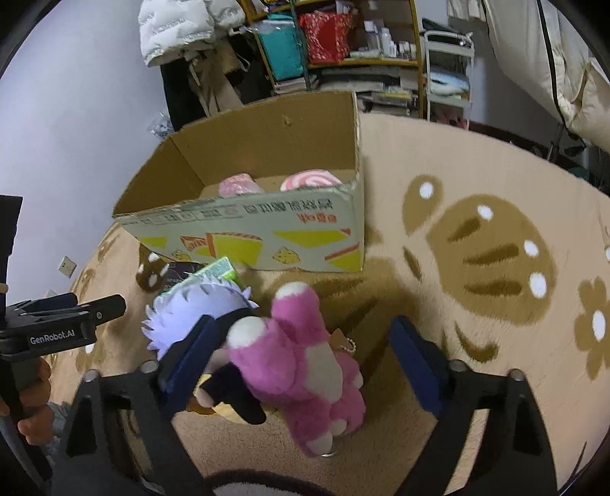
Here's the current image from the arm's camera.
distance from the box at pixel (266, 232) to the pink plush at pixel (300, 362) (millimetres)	97
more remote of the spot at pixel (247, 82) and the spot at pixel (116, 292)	spot at pixel (247, 82)
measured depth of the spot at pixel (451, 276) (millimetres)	183
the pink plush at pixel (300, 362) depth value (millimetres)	109
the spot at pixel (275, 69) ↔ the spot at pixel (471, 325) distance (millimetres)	1123
